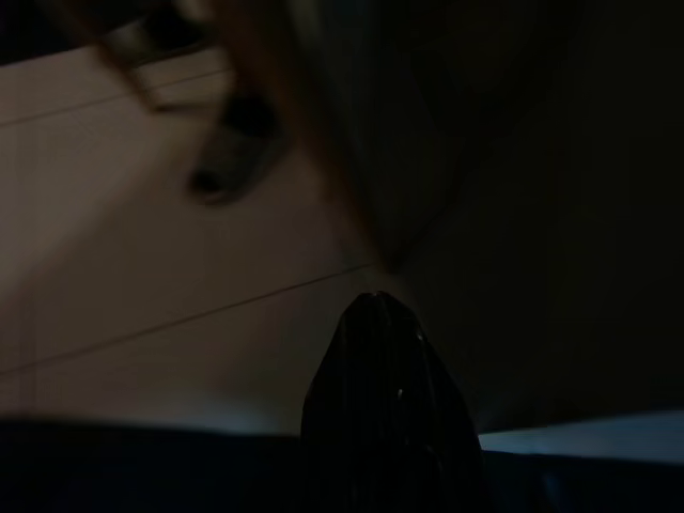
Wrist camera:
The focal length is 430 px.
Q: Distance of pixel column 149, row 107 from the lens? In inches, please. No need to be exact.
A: 37in.
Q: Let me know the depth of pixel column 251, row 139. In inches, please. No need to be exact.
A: 33in, roughly.
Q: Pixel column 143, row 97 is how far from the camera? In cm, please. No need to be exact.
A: 90cm, roughly.
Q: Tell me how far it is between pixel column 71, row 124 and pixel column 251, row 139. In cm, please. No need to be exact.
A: Roughly 42cm in a straight line.
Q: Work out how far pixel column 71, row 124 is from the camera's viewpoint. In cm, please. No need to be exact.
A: About 93cm from the camera.
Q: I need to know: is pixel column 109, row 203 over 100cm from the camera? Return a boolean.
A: false
